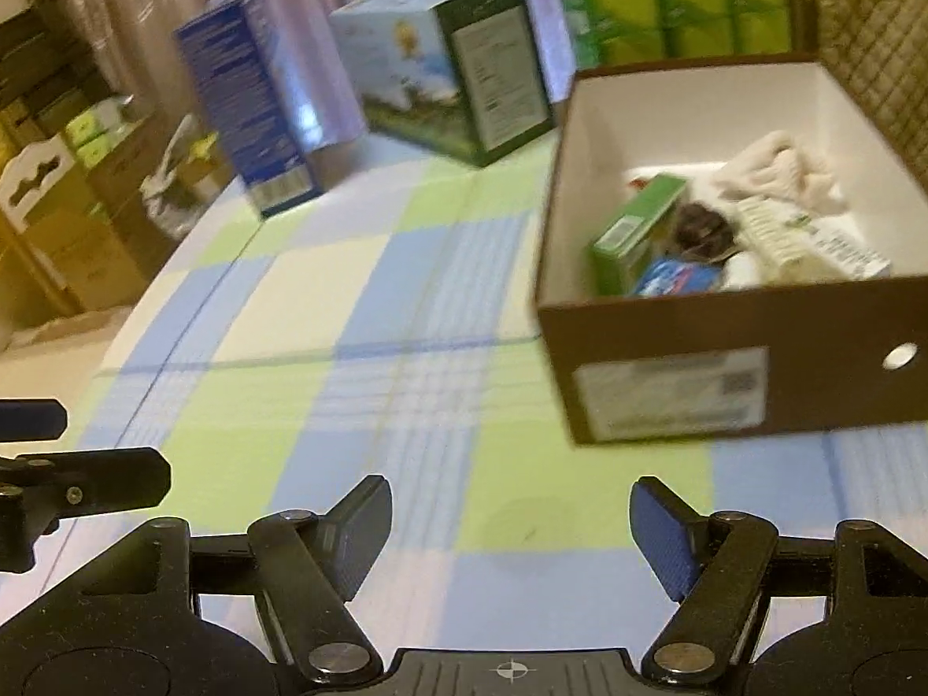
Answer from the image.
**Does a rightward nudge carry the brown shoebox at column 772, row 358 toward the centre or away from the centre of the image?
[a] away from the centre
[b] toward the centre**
[a] away from the centre

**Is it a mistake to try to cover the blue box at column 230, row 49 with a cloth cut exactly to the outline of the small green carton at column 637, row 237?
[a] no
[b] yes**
[b] yes

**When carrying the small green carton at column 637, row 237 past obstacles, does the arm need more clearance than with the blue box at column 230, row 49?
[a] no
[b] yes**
[a] no

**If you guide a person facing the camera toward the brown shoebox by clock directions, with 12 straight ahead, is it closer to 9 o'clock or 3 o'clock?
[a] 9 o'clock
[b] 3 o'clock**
[a] 9 o'clock

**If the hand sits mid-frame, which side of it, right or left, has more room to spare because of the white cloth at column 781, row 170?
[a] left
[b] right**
[a] left

